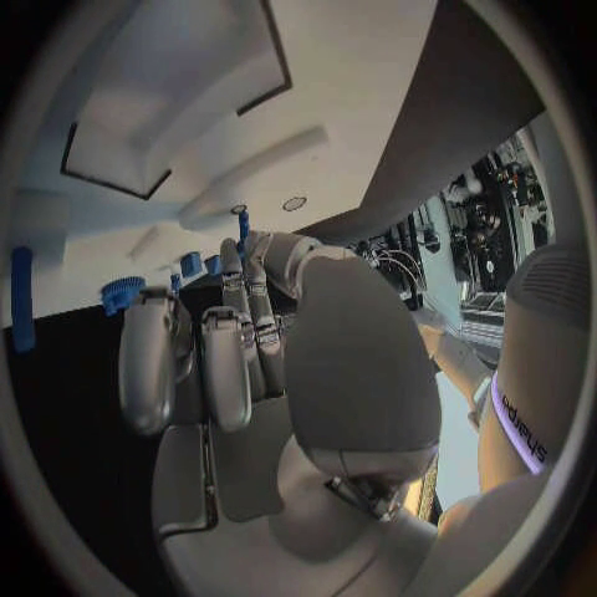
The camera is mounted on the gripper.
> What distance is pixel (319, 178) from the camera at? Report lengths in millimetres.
roughly 116 mm
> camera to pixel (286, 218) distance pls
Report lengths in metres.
roughly 0.172 m
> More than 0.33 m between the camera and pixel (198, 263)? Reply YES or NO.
NO
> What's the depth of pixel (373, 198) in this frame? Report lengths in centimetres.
roughly 20.8 cm
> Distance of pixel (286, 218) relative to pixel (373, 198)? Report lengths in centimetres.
roughly 13.3 cm
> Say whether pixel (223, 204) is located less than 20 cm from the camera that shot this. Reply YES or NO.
YES
